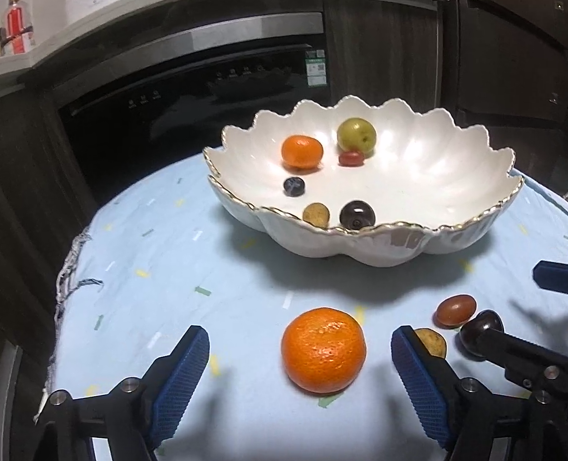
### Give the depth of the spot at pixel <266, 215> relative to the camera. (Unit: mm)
Depth: 146 millimetres.

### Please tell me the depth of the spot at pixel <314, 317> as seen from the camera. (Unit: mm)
133 millimetres, roughly.

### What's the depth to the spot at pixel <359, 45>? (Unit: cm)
50.9 centimetres, roughly.

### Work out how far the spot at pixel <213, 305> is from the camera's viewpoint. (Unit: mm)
About 185 millimetres from the camera.

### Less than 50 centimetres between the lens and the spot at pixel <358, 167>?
yep

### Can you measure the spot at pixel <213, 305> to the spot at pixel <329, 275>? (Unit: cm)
Around 8.5 centimetres.

